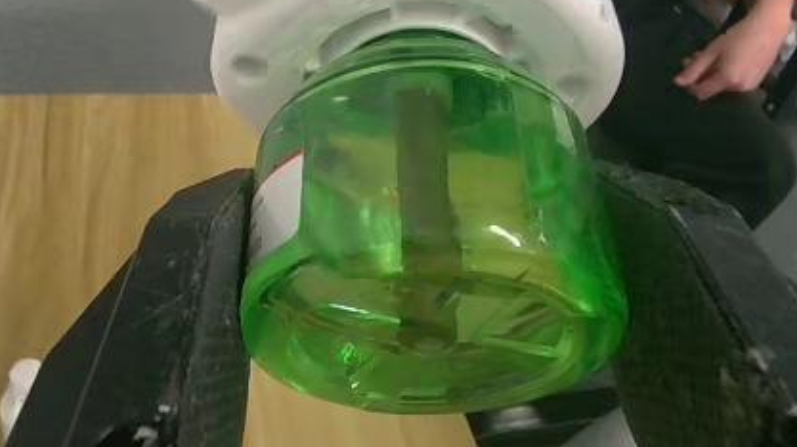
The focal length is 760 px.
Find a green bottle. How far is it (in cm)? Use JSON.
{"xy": [432, 274], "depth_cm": 7.0}
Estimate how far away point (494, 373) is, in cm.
8.5
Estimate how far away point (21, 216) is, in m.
0.423
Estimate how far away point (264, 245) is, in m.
0.077
